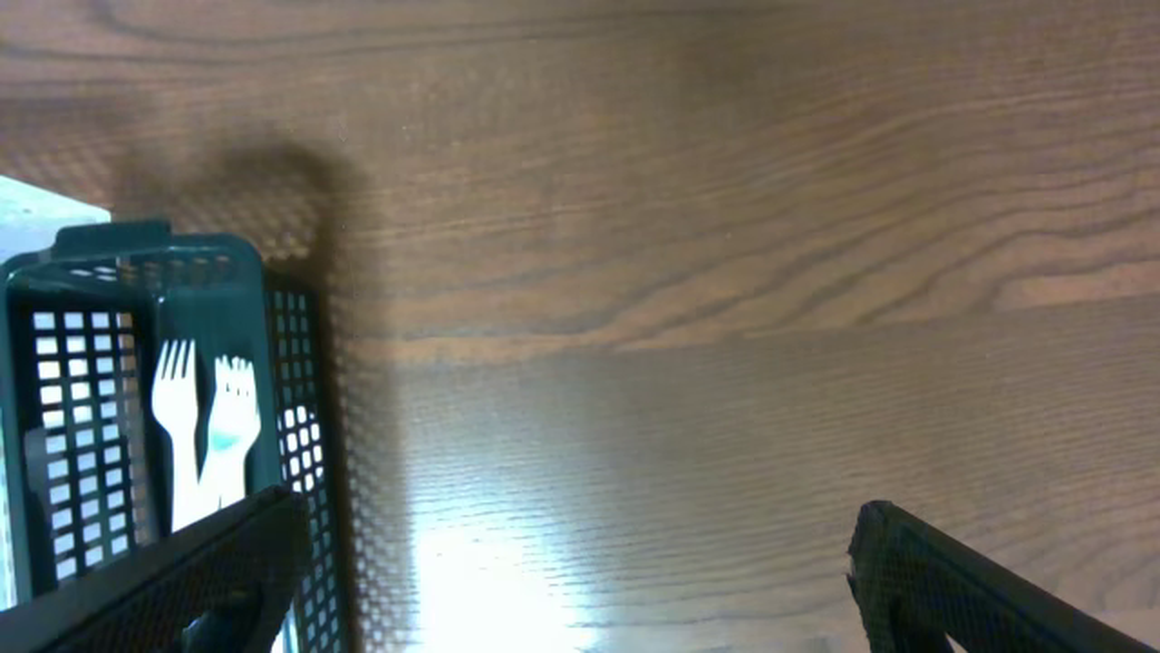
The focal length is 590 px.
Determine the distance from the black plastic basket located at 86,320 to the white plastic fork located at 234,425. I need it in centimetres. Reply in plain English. Looks like 9.3 centimetres.
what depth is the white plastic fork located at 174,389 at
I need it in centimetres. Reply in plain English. Around 34.8 centimetres.
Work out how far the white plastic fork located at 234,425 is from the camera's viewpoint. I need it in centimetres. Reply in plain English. Looks like 34.3 centimetres.
